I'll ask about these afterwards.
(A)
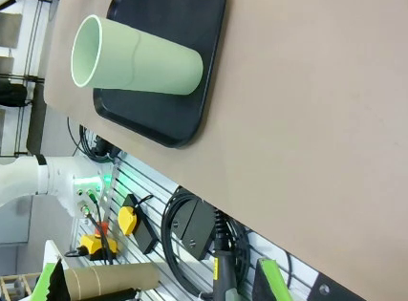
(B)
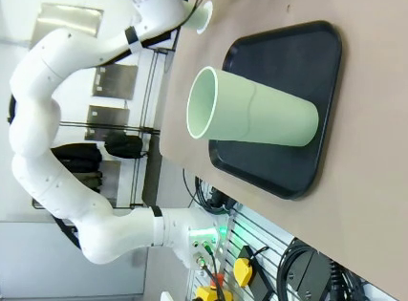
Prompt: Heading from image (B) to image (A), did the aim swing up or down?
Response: Down.

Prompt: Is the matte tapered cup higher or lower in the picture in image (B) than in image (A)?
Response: Lower.

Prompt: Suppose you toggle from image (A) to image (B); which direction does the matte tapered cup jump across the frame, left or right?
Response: Right.

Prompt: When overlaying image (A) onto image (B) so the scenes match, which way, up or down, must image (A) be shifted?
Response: Down.

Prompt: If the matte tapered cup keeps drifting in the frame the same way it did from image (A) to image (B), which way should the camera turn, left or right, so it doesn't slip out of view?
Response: Right.

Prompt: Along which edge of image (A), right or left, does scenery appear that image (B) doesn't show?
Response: Right.

